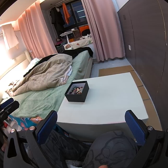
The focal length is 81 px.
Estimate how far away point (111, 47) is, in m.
1.650
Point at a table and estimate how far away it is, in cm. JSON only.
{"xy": [109, 102], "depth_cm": 38.3}
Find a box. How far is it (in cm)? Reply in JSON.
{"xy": [76, 97], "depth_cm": 42.1}
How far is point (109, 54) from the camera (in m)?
1.786
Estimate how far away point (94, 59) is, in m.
1.987
